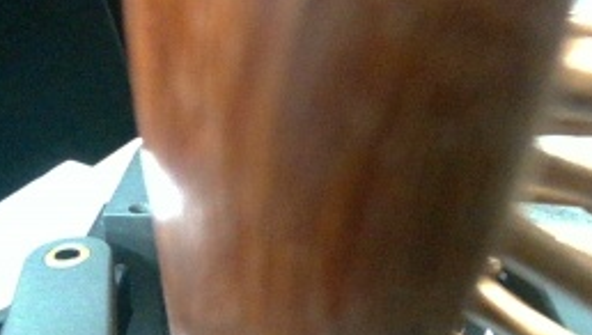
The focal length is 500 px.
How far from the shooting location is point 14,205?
45.6 centimetres

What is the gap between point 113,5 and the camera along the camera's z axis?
1.17m

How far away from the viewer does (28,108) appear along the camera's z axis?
109.8 centimetres

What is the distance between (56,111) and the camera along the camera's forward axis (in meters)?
1.15

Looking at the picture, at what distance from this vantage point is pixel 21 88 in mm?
1074

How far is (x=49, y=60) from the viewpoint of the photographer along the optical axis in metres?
1.10

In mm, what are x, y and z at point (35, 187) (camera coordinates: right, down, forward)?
(-262, 19, 478)

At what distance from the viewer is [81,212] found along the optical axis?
43.0cm

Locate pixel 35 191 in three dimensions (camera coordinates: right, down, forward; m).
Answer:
(-0.259, 0.024, 0.472)

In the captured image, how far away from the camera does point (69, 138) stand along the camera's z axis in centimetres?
119.0

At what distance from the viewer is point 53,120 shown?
1147 millimetres
